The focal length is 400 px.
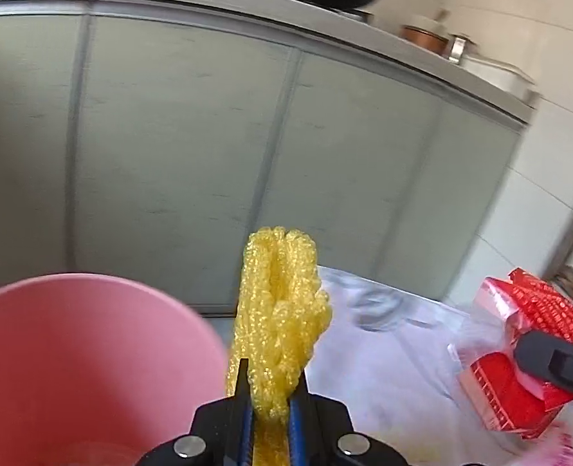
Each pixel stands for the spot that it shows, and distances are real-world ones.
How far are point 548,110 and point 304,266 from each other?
120.4cm

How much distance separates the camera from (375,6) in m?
1.260

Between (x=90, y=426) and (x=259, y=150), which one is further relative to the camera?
(x=259, y=150)

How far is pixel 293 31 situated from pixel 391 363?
623 mm

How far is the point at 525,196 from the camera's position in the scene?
1046 millimetres

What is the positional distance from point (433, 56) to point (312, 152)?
367 mm

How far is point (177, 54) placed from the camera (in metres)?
0.645

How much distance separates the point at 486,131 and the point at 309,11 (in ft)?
2.023

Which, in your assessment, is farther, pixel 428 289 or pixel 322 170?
pixel 428 289

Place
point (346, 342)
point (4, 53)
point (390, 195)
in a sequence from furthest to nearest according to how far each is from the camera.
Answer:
1. point (390, 195)
2. point (4, 53)
3. point (346, 342)

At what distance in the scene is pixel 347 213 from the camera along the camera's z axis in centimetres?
96.8

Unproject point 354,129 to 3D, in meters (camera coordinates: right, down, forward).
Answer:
(0.151, -0.231, 0.853)

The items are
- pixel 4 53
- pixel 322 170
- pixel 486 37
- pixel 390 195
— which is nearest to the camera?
pixel 4 53

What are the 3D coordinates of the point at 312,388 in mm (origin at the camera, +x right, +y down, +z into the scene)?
(20, 115, 279)

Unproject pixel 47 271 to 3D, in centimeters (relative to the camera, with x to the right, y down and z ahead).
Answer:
(-52.1, 7.4, 75.5)

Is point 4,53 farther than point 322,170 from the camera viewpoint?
No

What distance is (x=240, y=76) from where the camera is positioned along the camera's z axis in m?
0.707

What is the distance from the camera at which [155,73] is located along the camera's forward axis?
0.647 meters

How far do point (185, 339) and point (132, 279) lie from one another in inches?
23.91

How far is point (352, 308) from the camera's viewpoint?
0.382 metres

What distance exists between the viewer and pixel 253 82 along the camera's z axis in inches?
28.46

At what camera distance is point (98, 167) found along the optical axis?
69.5cm

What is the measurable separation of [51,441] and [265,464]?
1.133 ft
